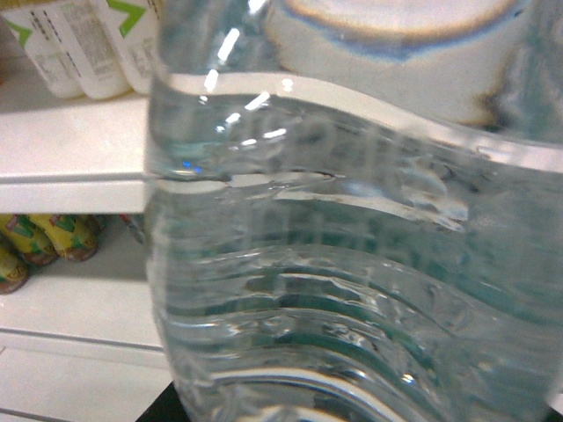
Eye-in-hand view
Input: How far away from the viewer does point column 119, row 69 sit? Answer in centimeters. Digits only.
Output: 39.3
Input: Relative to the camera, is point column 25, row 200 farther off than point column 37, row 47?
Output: no
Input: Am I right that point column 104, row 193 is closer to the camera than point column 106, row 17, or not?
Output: yes
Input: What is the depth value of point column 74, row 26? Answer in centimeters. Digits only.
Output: 35.6
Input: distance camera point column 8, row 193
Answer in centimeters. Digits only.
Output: 32.5
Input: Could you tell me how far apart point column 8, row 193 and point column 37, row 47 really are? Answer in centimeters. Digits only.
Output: 18.7
